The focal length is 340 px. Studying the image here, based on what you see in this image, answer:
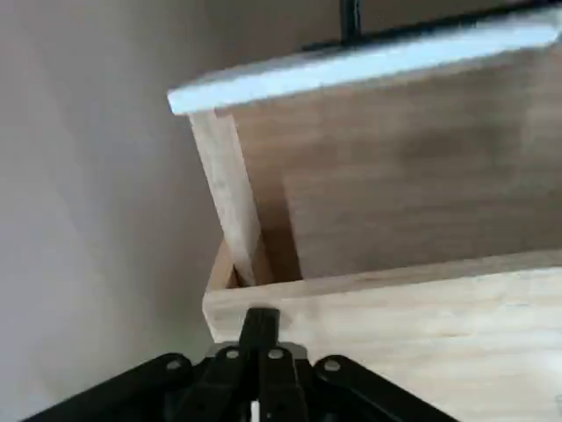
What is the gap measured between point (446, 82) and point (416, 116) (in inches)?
0.86

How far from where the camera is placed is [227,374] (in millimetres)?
98

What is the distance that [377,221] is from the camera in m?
0.21

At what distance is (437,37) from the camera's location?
0.11 m

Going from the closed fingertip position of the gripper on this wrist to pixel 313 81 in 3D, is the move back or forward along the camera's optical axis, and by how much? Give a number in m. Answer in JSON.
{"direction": "back", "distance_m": 0.041}

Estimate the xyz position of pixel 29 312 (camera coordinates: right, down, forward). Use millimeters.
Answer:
(-337, 129, 450)

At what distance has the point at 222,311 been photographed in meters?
0.16

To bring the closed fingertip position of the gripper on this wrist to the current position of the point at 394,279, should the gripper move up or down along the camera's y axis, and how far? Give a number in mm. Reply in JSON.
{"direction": "up", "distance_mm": 22}

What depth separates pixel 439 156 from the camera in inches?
7.57

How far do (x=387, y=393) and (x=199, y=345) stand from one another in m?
0.43

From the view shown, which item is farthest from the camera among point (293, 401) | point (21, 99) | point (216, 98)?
point (21, 99)

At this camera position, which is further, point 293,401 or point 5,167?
point 5,167

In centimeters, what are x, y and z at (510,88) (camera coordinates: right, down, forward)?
(11.9, -6.7, 17.6)

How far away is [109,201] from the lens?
36.7 cm

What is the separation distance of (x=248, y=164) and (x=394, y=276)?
0.10 m

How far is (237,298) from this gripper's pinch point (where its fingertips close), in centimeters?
1.8

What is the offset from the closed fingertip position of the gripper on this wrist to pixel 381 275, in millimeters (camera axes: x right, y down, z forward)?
(54, -23, 2)

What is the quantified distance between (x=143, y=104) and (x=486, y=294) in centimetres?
31.0

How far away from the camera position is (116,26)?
28.7 cm

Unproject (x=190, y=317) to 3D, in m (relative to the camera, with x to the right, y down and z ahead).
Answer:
(-0.121, 0.133, 0.445)

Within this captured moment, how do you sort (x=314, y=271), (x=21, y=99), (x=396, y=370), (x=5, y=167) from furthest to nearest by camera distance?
(x=5, y=167), (x=21, y=99), (x=314, y=271), (x=396, y=370)

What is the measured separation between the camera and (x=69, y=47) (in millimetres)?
296

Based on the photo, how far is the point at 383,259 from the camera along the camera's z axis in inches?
8.70

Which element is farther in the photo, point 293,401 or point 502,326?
point 502,326

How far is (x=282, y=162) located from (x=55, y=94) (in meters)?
0.26

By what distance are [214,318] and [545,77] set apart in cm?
20.7
